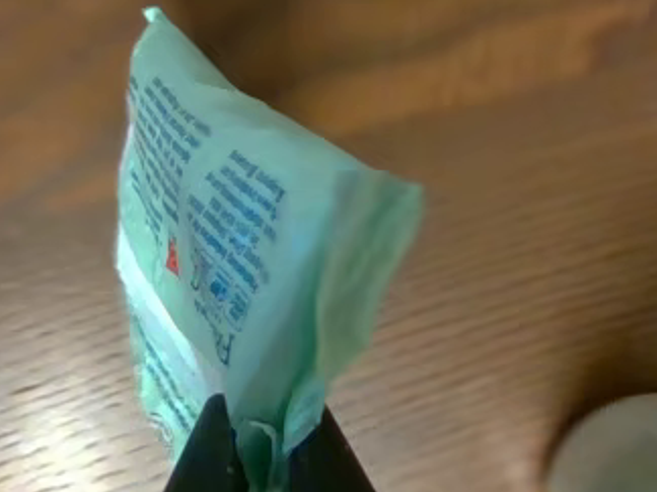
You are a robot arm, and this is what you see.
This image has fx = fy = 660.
1. Give me the range from the camera to point (463, 444). (in centimeters) Digits only.
21.0
2. Depth estimate for point (467, 136), please. (in centimeters) Digits only.
18.9
3. Measure the straight-line distance from point (463, 444) to point (130, 359). (in centimeters) Digits only.
10.4
4. Point (130, 359) is how far from the camera? (in centimeters) Digits only.
19.6
5. distance from camera to point (323, 420)? (in centimeters) Digits only.
8.3
6. Find the real distance, not the image one, between point (479, 53) and point (323, 420). (in centimeters) Digits only.
13.3
